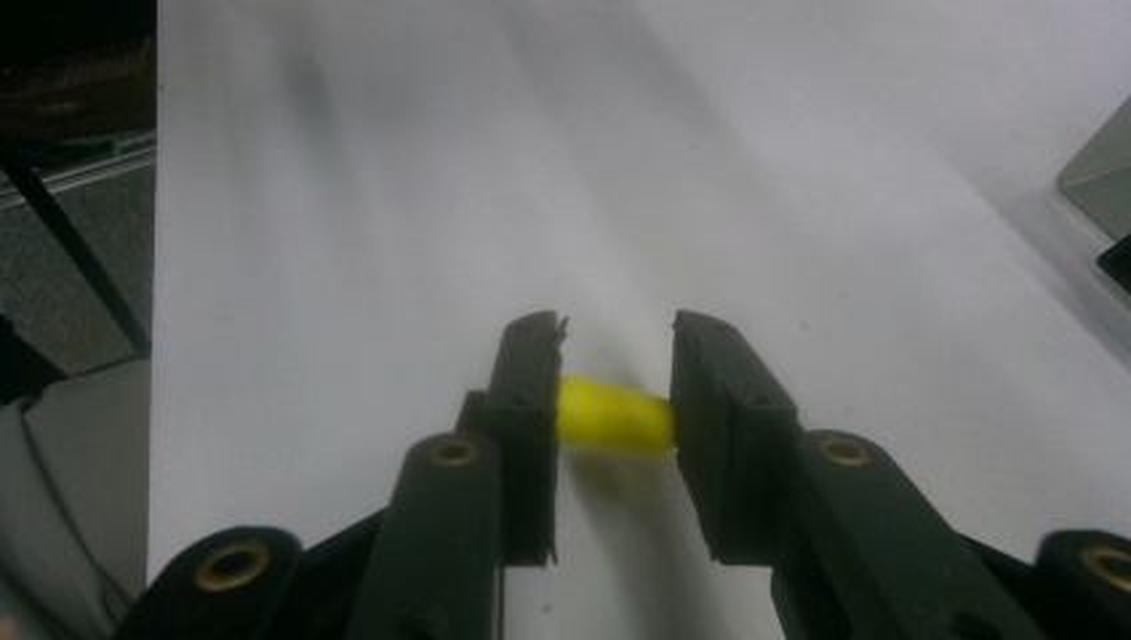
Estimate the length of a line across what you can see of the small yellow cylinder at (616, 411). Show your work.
Physical size ≈ 1.0 cm
Opposite edges: (611, 452), (620, 386)
Size in the image = √((620 − 611)² + (452 − 386)²) = 67 px
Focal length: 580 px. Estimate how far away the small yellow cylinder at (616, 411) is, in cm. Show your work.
Depth = focal length × physical size ÷ size in the image = 580 × 1.0 ÷ 67 = 8.7 cm
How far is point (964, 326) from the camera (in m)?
0.13
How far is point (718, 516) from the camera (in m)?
0.07
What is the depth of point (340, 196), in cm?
15.8
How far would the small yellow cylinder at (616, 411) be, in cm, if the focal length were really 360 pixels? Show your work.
Depth = focal length × physical size ÷ size in the image = 360 × 1.0 ÷ 67 = 5.4 cm
